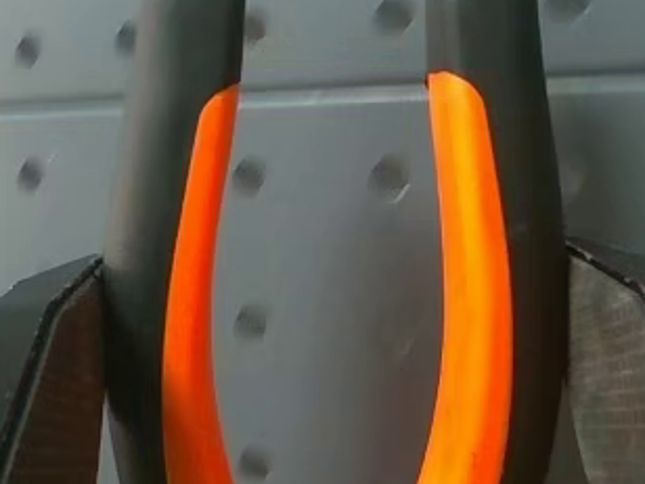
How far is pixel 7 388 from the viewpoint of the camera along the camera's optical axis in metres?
0.068

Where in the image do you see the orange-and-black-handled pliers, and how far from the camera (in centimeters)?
[482,309], 8.6 centimeters

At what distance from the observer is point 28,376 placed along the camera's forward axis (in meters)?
0.070

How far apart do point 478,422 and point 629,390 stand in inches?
0.57

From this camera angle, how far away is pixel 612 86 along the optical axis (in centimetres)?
12.0

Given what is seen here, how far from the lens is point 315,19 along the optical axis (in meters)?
0.134

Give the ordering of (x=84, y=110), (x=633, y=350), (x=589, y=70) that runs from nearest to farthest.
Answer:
(x=633, y=350) → (x=589, y=70) → (x=84, y=110)

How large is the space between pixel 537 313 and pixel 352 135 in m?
0.054

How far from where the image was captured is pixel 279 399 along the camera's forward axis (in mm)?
138

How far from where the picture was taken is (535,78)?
0.297 ft

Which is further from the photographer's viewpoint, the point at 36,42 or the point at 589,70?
the point at 36,42

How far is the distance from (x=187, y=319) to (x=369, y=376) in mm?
52

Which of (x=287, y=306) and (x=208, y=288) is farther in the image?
(x=287, y=306)

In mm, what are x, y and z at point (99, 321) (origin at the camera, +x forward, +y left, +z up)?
(87, 24, -8)

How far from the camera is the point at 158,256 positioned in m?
0.087

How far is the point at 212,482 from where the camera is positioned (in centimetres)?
8.7

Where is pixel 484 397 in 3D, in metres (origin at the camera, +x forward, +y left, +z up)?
(0.085, -0.016, -0.015)
